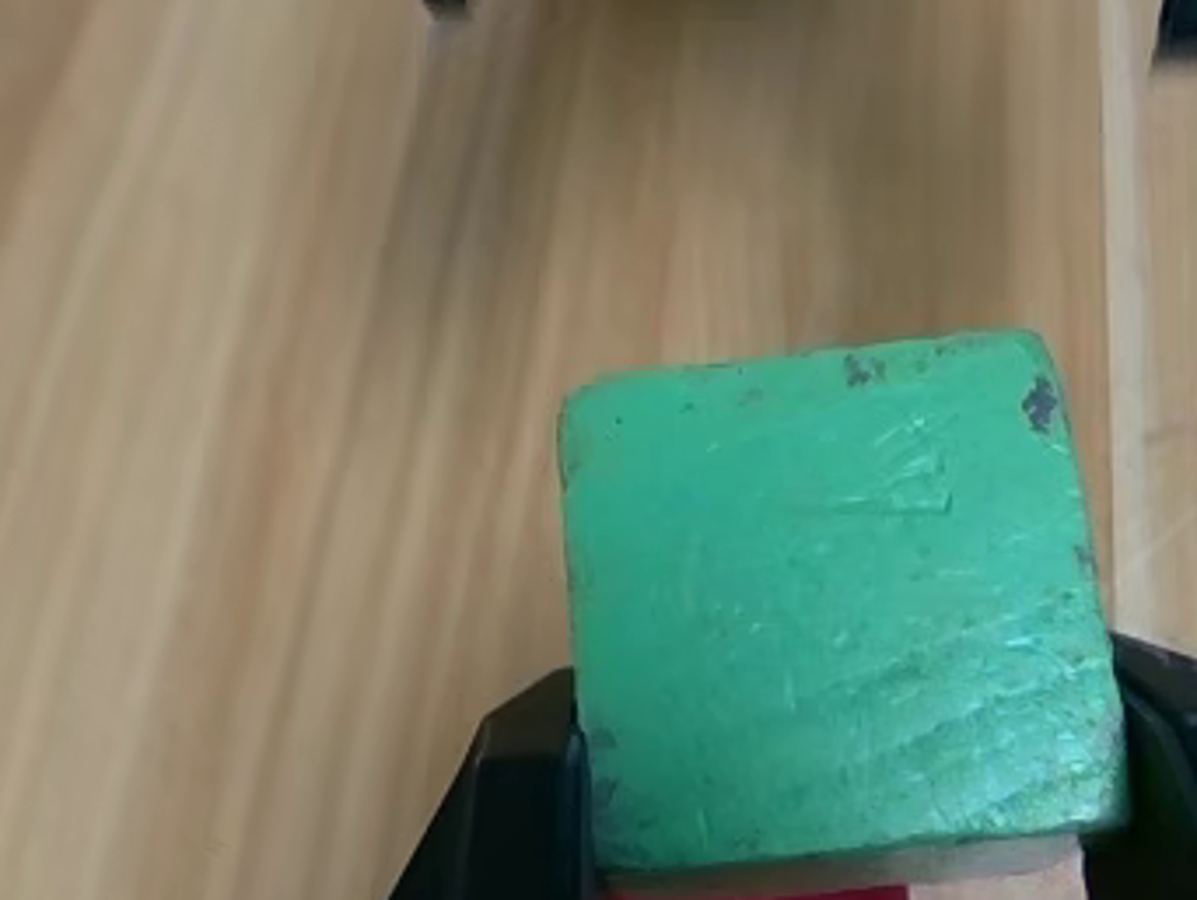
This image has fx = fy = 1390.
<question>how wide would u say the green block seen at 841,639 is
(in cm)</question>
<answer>About 4.0 cm</answer>
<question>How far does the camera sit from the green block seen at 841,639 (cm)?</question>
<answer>About 10.6 cm</answer>
